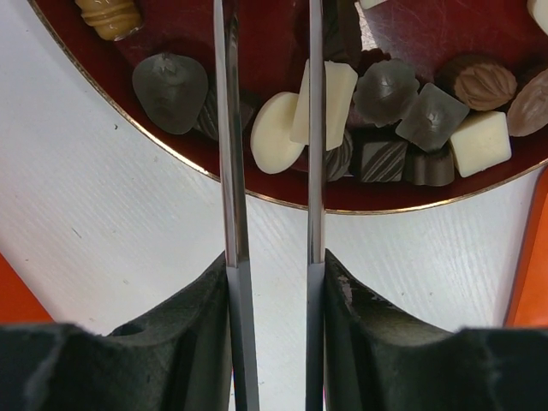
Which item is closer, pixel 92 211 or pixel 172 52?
pixel 172 52

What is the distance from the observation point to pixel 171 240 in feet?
0.736

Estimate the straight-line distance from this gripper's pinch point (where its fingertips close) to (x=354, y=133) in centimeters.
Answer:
7.4

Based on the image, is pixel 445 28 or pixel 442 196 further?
pixel 442 196

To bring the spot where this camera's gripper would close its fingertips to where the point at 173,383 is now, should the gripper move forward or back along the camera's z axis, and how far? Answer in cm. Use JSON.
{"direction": "back", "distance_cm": 9.6}

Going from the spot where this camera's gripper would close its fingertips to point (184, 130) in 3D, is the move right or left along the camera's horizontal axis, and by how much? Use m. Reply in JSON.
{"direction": "left", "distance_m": 0.042}

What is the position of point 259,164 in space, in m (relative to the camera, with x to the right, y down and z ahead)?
(-0.007, -0.020, 0.179)

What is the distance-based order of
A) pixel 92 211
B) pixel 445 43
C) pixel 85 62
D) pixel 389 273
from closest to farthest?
1. pixel 85 62
2. pixel 445 43
3. pixel 92 211
4. pixel 389 273

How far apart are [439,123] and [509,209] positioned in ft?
0.309

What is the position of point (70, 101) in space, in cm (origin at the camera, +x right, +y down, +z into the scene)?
(-9.9, -5.1, 18.1)

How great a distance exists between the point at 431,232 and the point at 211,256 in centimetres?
13.8

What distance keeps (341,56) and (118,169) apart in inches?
5.05

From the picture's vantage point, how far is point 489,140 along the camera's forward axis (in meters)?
0.180

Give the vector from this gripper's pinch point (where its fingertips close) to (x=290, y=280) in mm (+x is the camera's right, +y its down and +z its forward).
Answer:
(10, 30, 96)

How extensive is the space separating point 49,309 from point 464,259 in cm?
27.9

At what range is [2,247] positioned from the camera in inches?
8.67

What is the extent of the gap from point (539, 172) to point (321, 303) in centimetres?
19.5

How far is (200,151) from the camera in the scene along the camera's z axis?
17.4 cm

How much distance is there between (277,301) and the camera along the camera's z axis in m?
0.253

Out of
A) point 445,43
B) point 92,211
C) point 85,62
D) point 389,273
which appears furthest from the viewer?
point 389,273

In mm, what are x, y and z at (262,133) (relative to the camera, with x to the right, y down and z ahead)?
(-5, -33, 171)

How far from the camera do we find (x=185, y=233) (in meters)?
0.222

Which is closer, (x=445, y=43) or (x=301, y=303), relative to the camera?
(x=445, y=43)

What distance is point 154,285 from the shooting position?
0.790 feet

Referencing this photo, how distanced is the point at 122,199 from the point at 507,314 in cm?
28.0

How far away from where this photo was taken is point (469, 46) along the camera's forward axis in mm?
171

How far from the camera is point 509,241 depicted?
0.780ft
